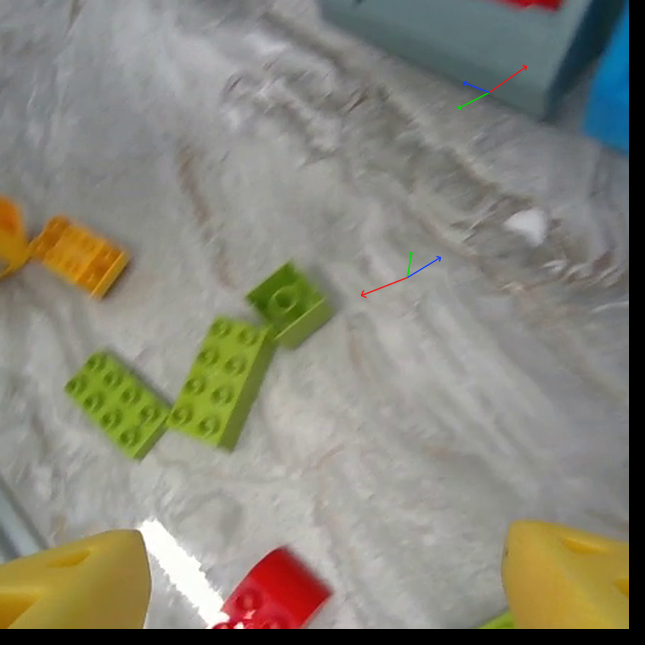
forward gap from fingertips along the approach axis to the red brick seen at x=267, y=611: 0.093 metres
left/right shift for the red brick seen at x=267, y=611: left: 0.022 metres
